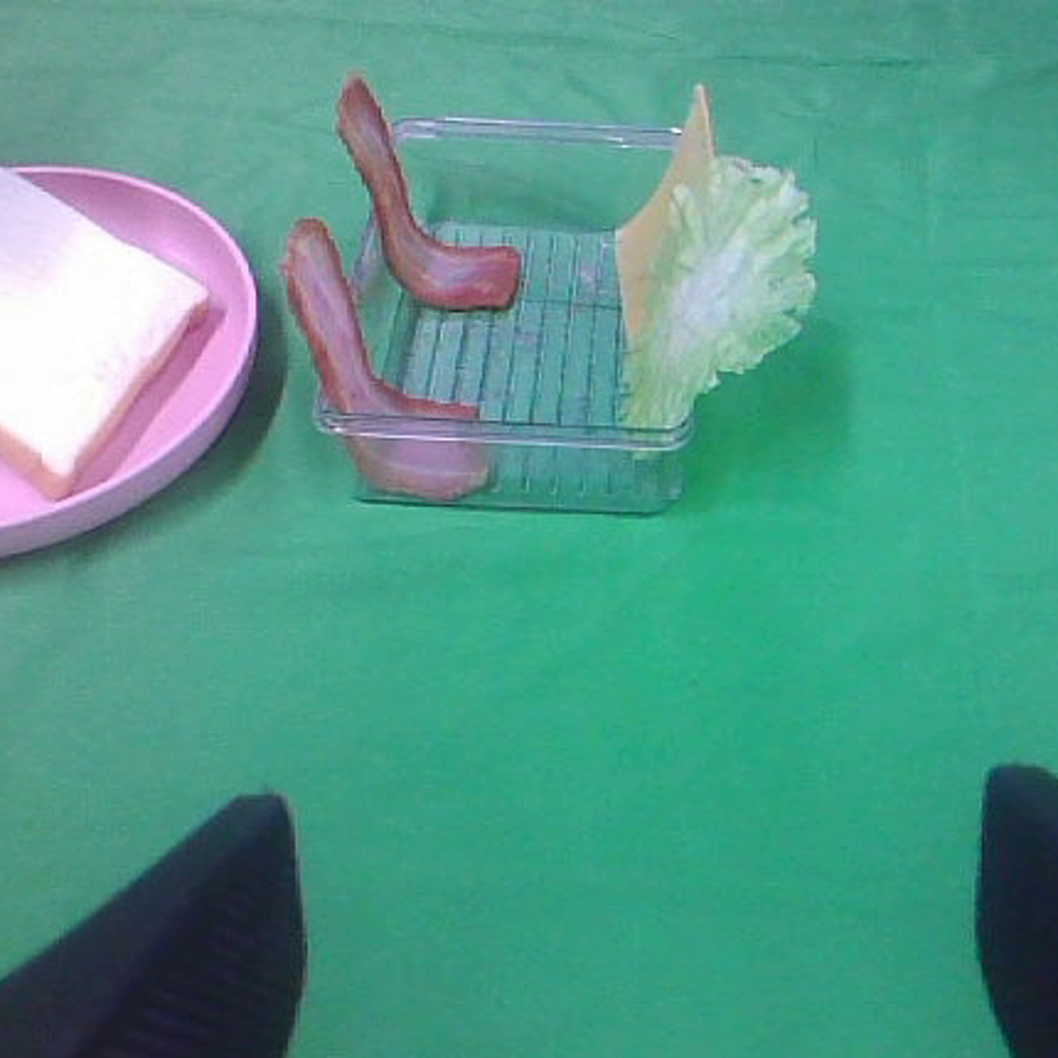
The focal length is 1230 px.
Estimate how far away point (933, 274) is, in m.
0.557
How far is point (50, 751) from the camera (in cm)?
39.0
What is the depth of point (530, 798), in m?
0.385
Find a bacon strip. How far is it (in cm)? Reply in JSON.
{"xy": [444, 276], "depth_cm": 53.3}
